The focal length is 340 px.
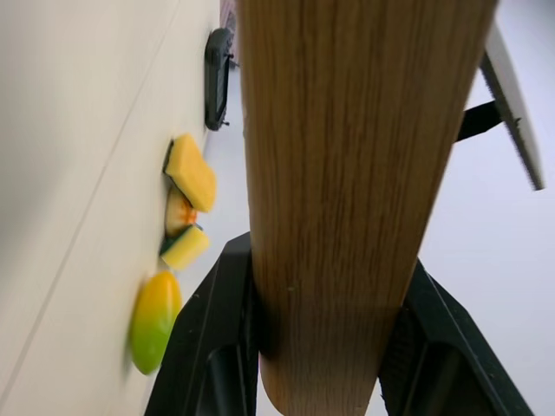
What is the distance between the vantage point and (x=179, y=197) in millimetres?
431

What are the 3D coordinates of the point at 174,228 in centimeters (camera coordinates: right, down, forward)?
(-12.8, 2.7, 43.9)

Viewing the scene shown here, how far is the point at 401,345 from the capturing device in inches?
2.59

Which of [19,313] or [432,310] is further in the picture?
[19,313]

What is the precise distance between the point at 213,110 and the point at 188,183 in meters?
0.229

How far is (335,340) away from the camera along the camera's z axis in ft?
0.230

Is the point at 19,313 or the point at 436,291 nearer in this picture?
the point at 436,291

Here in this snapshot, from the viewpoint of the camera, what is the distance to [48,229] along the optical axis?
17.7cm

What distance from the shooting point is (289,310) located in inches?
2.65

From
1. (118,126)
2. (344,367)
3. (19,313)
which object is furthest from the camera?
(118,126)

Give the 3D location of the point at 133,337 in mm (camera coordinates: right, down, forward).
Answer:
(-144, 133, 345)

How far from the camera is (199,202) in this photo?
1.436 feet

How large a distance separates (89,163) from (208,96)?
398 mm

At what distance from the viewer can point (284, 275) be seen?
0.063 metres

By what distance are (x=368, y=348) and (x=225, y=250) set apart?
0.123 ft

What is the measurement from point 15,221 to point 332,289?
0.153 m

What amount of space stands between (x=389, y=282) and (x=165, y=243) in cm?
42.5

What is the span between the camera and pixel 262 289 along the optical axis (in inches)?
2.71

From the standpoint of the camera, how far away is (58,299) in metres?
0.196

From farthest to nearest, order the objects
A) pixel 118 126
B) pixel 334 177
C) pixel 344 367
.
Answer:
1. pixel 118 126
2. pixel 344 367
3. pixel 334 177

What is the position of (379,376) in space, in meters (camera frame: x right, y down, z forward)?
(0.025, 0.040, 0.079)

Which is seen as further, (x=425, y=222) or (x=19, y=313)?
(x=19, y=313)

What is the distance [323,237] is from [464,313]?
0.111ft
